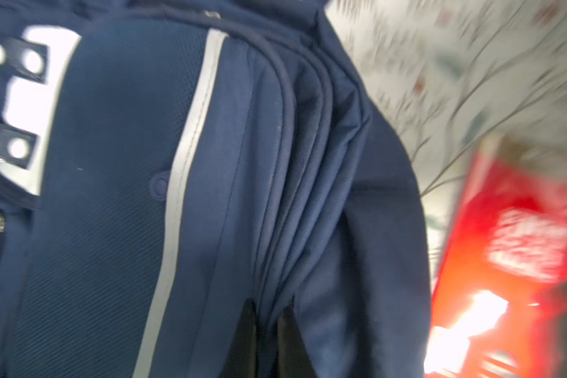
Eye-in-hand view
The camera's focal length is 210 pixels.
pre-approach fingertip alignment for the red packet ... right 6 in, down 2 in
